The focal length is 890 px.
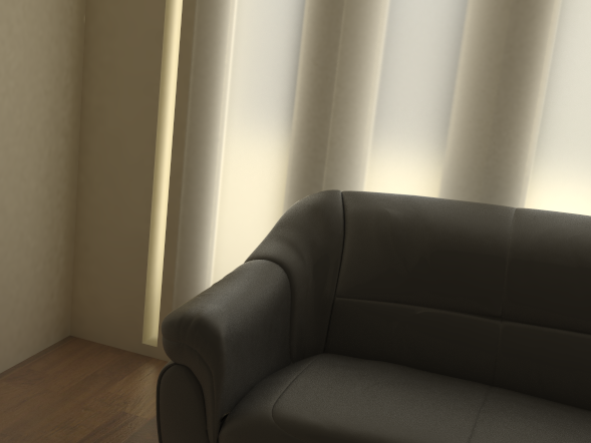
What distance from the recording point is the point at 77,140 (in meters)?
3.53

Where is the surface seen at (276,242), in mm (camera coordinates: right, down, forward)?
(-63, 67, 2897)

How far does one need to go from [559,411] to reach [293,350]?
2.62 ft

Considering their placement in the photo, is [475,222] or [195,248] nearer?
[475,222]

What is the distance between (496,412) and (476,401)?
0.24 ft

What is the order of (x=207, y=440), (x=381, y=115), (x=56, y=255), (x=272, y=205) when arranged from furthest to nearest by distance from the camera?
(x=56, y=255) > (x=272, y=205) > (x=381, y=115) > (x=207, y=440)

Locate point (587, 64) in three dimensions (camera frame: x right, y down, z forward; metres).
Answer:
(0.91, -0.49, 2.85)

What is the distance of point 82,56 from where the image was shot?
3.46 m

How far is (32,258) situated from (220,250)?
0.73 meters

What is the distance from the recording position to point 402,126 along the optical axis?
3.08 meters

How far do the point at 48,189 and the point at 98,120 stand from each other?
34 centimetres

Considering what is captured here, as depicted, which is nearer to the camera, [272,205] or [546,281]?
[546,281]

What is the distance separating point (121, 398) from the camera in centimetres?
323

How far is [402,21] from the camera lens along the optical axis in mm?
3010

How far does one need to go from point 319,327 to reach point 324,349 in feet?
0.26

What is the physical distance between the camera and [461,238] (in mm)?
2705

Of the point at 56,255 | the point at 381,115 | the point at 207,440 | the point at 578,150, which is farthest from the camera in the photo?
the point at 56,255

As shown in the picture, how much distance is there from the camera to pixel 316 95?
3.16 m

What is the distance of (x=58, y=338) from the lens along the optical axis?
12.0ft

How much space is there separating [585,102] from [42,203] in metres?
1.97

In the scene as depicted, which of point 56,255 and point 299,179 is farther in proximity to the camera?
point 56,255

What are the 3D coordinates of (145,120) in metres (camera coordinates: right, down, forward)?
(-0.58, -0.39, 3.42)

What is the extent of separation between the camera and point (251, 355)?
8.14 feet
